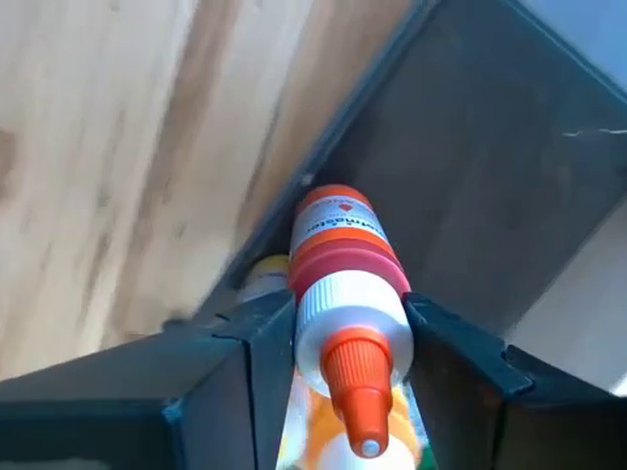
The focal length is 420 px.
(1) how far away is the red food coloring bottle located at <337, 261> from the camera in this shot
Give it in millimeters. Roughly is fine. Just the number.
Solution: 107
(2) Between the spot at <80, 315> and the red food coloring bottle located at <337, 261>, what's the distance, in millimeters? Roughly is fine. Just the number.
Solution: 153
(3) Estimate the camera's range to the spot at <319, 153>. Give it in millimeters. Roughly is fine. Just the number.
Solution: 185
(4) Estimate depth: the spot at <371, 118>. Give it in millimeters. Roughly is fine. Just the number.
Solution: 182
